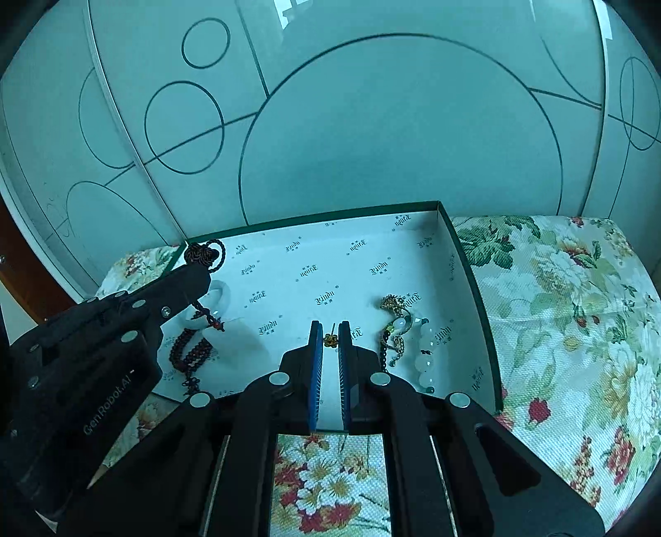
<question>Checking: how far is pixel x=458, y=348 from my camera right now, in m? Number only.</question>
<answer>0.168</answer>
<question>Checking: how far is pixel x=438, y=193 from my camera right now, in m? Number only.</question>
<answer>0.302</answer>
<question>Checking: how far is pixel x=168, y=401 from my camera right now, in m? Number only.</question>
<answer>0.182</answer>
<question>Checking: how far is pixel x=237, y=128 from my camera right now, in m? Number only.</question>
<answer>0.275</answer>
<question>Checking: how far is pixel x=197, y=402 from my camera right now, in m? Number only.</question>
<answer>0.063</answer>
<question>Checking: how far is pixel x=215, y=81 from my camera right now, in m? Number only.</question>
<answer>0.226</answer>
